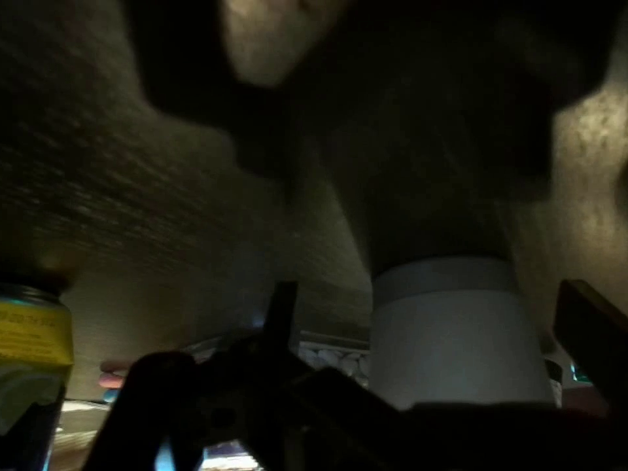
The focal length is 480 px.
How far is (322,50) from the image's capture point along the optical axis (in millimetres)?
85

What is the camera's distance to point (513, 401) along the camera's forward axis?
150 millimetres

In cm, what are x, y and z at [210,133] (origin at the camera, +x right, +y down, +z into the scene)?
(-2.2, -2.2, 10.6)

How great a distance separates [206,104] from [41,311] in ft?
0.441

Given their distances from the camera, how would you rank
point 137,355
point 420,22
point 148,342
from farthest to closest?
point 137,355 → point 148,342 → point 420,22

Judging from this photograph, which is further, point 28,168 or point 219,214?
point 219,214

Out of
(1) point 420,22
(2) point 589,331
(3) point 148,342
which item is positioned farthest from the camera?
(3) point 148,342

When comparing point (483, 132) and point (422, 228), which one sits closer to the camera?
point (483, 132)

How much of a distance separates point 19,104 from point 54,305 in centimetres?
11.9

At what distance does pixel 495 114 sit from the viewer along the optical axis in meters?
0.101

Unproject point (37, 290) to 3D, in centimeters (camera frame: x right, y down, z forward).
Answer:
(-10.6, 2.1, 19.1)

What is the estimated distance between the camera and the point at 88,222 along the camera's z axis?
5.69 inches

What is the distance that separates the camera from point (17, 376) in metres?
0.180

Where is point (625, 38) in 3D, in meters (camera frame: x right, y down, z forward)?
(0.055, -0.035, 0.082)

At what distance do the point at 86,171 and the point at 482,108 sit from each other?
9.3 centimetres

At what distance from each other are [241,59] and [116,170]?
0.050 meters

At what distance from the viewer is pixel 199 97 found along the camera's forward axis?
9.5 cm

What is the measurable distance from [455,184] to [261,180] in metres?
0.052

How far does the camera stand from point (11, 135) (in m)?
0.106

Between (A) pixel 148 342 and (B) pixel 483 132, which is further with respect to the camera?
(A) pixel 148 342

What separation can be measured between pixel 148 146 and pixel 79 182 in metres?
0.027

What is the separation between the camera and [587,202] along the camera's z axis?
0.137 metres

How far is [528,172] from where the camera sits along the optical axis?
0.400ft
